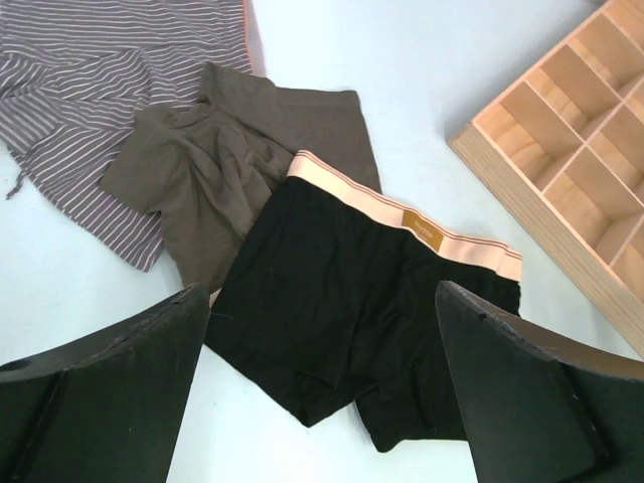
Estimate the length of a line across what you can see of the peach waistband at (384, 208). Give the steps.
True size ≈ 28.6 cm
Opposite edges: (290, 165), (520, 272)
Size in the image = √((520 − 290)² + (272 − 165)²) = 254 px
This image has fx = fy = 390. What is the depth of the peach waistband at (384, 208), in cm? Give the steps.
Distance = focal length × true size / size in the image = 390 × 28.6 / 254 = 43.9 cm
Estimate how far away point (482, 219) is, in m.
0.461
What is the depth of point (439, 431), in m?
0.367
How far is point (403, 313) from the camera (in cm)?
37.8
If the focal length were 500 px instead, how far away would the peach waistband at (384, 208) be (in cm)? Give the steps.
Distance = focal length × true size / size in the image = 500 × 28.6 / 254 = 56.3 cm
